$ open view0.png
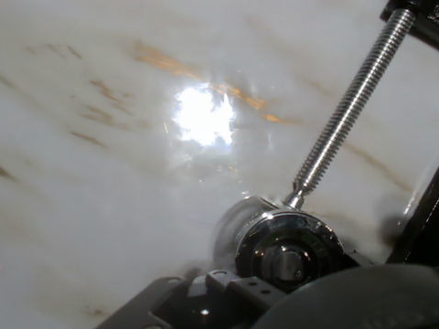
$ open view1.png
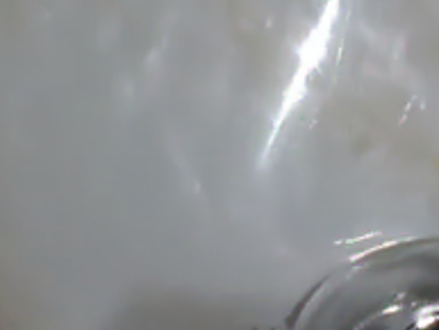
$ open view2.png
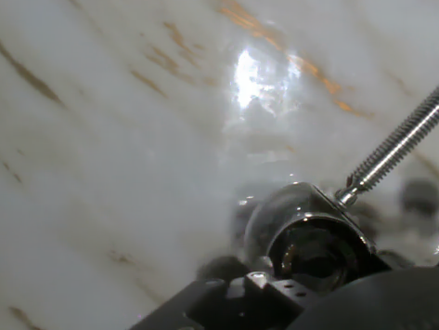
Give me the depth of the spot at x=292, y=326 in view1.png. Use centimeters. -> That's 29.1 cm.
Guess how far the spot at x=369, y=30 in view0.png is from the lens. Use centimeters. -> The depth is 30.0 cm.
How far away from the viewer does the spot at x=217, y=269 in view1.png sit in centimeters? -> Around 30.0 cm.
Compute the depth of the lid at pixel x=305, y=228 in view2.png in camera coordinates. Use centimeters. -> 19.8 cm from the camera.
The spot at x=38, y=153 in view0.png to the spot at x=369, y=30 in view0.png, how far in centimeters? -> Looks like 25.5 cm.
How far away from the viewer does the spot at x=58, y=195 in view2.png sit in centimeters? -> Depth: 30.2 cm.
